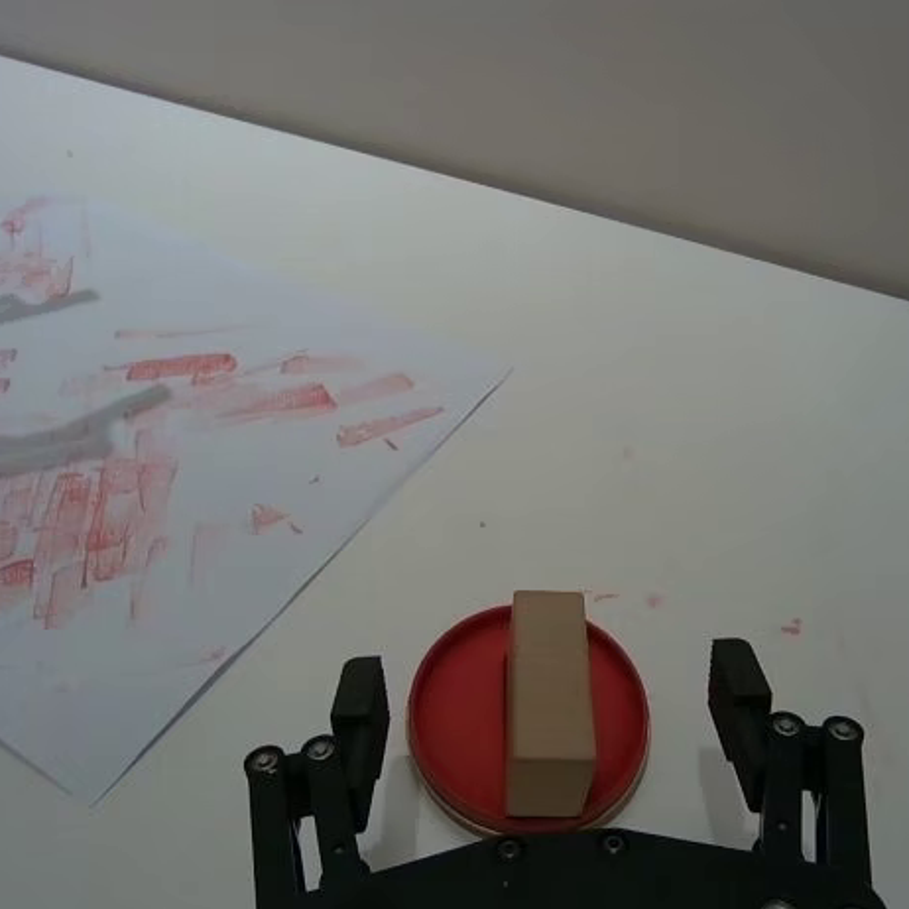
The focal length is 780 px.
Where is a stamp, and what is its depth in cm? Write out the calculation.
Location: (547, 699)
Opposite edges: (550, 591), (550, 817)
Apparent span = 817 - 591 = 226 px
Physical span: about 5.5 cm
Depth = focal length * physical span / apparent span = 780 * 5.5 / 226 = 19.0 cm
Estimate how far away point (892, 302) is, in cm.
38.6
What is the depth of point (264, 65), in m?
0.470
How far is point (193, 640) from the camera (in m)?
0.228
